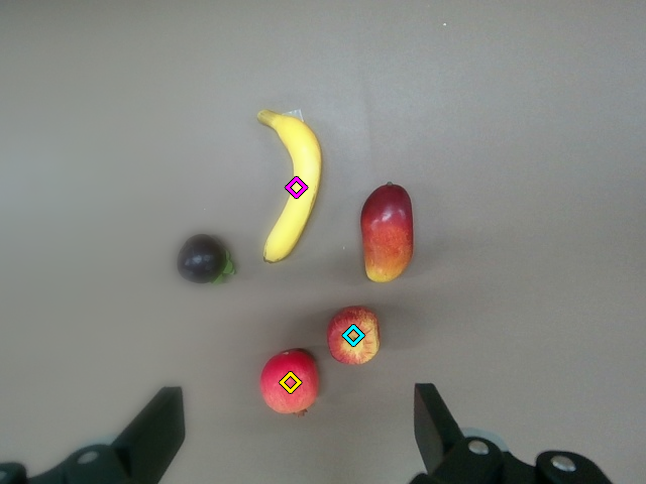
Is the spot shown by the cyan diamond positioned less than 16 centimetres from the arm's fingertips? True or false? false
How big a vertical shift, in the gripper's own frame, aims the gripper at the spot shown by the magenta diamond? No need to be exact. Should be 11 centimetres up.
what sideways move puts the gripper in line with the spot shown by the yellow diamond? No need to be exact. Close to 4 centimetres to the left.
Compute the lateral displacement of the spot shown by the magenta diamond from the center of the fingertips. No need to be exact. 3 centimetres to the left to line up with the spot shown by the magenta diamond.
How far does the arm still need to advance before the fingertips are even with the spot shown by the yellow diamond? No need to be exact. I'd say 31 centimetres.
